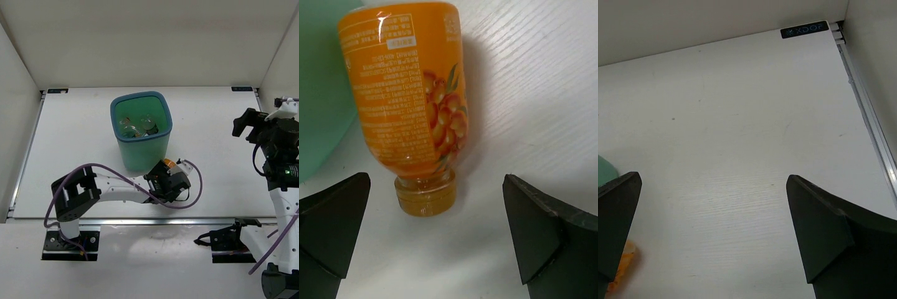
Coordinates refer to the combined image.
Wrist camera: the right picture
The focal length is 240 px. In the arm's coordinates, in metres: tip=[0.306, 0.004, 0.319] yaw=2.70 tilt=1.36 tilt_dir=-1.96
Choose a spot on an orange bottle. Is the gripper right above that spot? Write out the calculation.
Orange bottle: at (624, 268)
Going straight down, the gripper lands at: (757, 242)
Error right in the image ≈ -0.229 m
Error up in the image ≈ -0.044 m
Image right, in the arm's axes = (cos(yaw), sin(yaw)) = (cos(2.70), sin(2.70)) = (-0.904, 0.427)
Image up, in the arm's axes = (-sin(yaw), cos(yaw)) = (-0.427, -0.904)
Move = error right × image right + error up × image up = -0.229 × (-0.904, 0.427) + (-0.044) × (-0.427, -0.904) = (0.226, -0.058) m
Goal = tip + move = (0.306, 0.004) + (0.226, -0.058) = (0.532, -0.054) m
Distance to move = √(0.226² + (-0.058)²) = 0.233 m
Lined up (within 0.02 m)? 0.233 ≥ 0.02, so no
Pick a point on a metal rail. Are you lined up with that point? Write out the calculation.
Metal rail: at (879, 143)
Going straight down, the gripper lands at: (757, 242)
Error right in the image ≈ 0.241 m
Error up in the image ≈ 0.176 m
Image right, in the arm's axes = (cos(yaw), sin(yaw)) = (cos(2.70), sin(2.70)) = (-0.904, 0.427)
Image up, in the arm's axes = (-sin(yaw), cos(yaw)) = (-0.427, -0.904)
Move = error right × image right + error up × image up = 0.241 × (-0.904, 0.427) + 0.176 × (-0.427, -0.904) = (-0.293, -0.056) m
Goal = tip + move = (0.306, 0.004) + (-0.293, -0.056) = (0.013, -0.052) m
Distance to move = √((-0.293)² + (-0.056)²) = 0.298 m
Lined up (within 0.02 m)? 0.298 ≥ 0.02, so no
